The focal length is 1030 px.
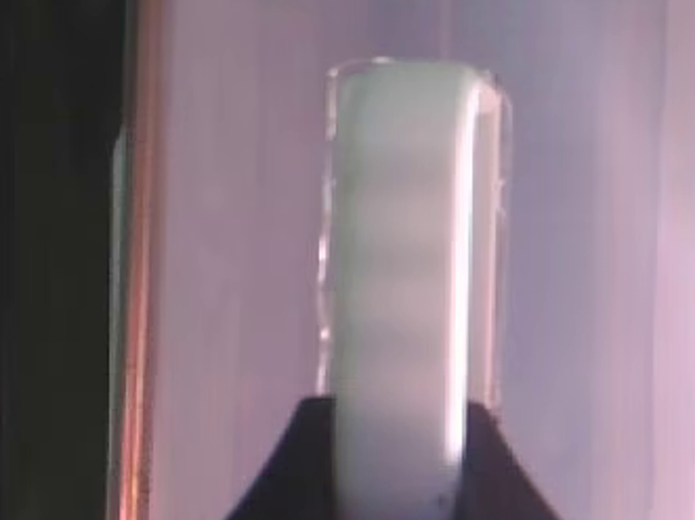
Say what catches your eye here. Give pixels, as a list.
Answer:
- reddish-pink top drawer (599, 124)

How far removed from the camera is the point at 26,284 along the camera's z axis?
0.872 ft

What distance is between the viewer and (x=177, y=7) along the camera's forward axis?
0.254 m

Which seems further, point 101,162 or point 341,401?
point 101,162

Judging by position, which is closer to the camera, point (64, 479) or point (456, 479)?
point (456, 479)

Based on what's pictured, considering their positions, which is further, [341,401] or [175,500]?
[175,500]

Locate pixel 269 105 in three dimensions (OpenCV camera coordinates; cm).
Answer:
(-1.9, -3.8, 25.4)

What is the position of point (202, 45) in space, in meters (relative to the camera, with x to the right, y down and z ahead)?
(-0.036, -0.053, 0.254)

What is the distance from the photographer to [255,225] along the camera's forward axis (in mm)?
257

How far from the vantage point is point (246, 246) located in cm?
25.8

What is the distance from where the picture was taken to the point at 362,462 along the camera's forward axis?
97mm

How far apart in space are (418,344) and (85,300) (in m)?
0.181

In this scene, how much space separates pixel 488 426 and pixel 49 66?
186 mm

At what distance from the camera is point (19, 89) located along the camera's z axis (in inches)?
10.23

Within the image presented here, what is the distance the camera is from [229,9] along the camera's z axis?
9.95 inches

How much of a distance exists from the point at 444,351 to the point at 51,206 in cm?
18.6

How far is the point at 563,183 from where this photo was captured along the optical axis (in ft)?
0.833

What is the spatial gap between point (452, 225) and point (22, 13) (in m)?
0.196
